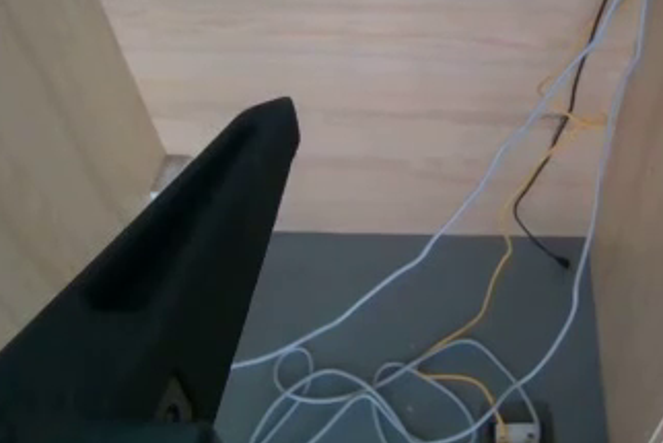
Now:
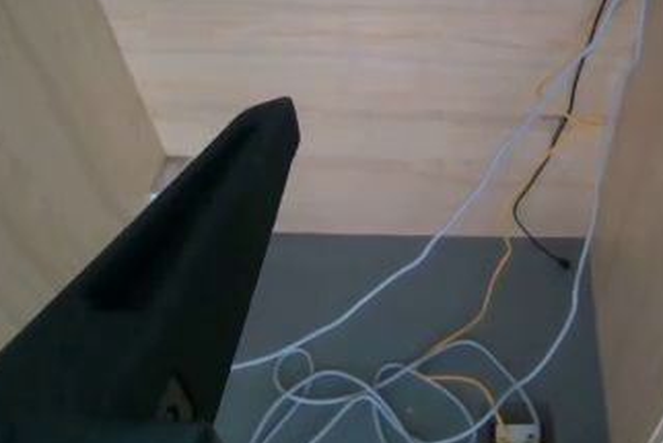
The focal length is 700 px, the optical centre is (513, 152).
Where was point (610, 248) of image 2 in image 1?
[610, 247]
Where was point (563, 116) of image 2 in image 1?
[564, 115]
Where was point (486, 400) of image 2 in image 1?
[486, 399]
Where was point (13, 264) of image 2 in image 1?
[12, 263]
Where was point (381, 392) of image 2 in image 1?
[381, 391]
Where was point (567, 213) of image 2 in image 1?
[567, 212]
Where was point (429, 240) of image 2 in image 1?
[429, 239]
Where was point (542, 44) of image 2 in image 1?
[543, 43]
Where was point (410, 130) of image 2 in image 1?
[410, 129]
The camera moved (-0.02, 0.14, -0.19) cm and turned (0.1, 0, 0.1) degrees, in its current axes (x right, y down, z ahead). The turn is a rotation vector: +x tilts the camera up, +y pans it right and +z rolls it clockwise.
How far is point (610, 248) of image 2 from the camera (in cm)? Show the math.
Same point in image 1: (610, 247)
Lens distortion: small
With the camera's turn undone = (610, 247) rotated by (-0.1, 0, -0.1) degrees = (610, 248)
Shift in x = 610 − 610 = 0 px, too small to triangulate
Depth by eye ≈ 112.0 cm
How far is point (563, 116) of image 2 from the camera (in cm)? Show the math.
Same point in image 1: (564, 115)
Lens distortion: small
With the camera's turn undone = (564, 115) rotated by (-0.1, 0, -0.1) degrees = (564, 116)
Shift in x = 564 − 563 = 1 px, too small to triangulate
Depth by eye ≈ 108.9 cm
